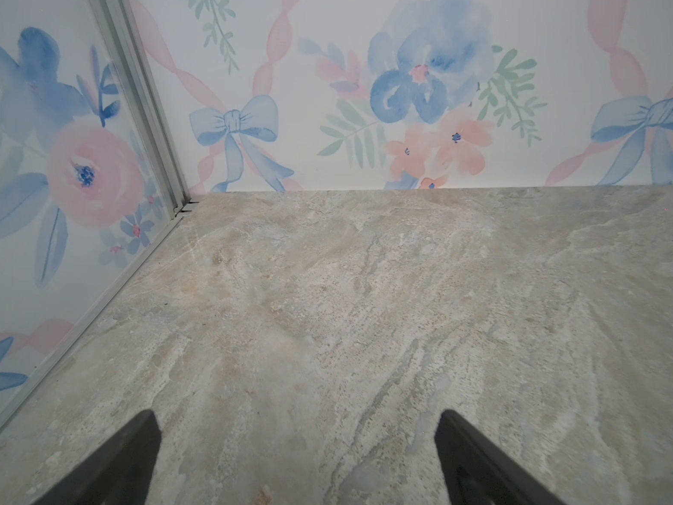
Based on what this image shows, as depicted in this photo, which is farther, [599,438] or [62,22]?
[62,22]

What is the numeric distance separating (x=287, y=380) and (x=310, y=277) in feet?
0.364

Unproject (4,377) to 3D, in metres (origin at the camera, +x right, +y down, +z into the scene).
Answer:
(-0.312, 0.110, 0.232)

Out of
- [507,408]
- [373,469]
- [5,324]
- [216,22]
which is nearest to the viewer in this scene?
[373,469]

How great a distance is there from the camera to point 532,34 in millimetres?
387

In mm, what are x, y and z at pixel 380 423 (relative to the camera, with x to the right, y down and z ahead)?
(27, 103, 190)

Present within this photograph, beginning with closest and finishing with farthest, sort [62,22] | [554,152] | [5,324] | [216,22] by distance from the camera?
[5,324] → [62,22] → [216,22] → [554,152]

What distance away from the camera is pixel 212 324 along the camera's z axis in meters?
0.251

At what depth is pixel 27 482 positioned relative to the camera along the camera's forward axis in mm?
154

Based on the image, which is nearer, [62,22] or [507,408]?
[507,408]

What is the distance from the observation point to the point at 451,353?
0.763 feet

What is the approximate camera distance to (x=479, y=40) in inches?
15.31

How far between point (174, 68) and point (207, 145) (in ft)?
0.351

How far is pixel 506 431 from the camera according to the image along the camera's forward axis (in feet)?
0.622

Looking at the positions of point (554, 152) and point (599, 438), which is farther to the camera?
point (554, 152)

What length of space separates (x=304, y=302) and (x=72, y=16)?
41.3cm

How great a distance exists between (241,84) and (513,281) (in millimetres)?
413

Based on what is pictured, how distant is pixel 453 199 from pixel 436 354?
0.830ft

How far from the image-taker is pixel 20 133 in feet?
0.824

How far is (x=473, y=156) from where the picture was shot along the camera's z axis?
462mm

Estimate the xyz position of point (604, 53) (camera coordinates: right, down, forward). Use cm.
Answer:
(31.8, -22.4, 39.8)

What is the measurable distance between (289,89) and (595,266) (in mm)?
405

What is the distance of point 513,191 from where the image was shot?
44.0 centimetres
